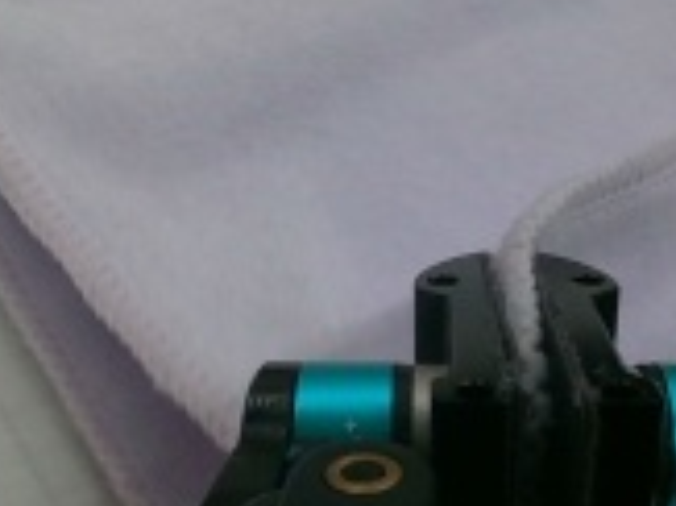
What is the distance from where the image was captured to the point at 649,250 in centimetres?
16.9

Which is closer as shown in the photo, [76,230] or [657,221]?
[76,230]

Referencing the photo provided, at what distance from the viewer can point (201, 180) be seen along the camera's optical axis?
15.9cm

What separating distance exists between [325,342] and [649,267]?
0.069m

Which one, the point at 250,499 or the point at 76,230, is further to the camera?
the point at 76,230

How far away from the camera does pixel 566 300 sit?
0.307ft

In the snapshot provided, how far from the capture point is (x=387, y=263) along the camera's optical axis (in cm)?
16.1

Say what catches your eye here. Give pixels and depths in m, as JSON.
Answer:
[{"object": "towel", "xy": [371, 43], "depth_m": 0.197}]

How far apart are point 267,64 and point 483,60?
0.173 ft

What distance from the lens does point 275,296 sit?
0.141 meters

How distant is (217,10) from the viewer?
189mm

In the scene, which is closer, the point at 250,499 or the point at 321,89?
the point at 250,499

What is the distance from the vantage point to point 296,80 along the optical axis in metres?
0.183

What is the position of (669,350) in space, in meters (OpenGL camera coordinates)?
(0.061, -0.018, -0.161)

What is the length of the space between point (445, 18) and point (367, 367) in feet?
0.464

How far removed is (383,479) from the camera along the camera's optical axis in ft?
0.234

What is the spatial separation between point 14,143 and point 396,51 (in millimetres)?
91

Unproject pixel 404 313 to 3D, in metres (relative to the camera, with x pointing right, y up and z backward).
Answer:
(0.012, -0.010, -0.151)
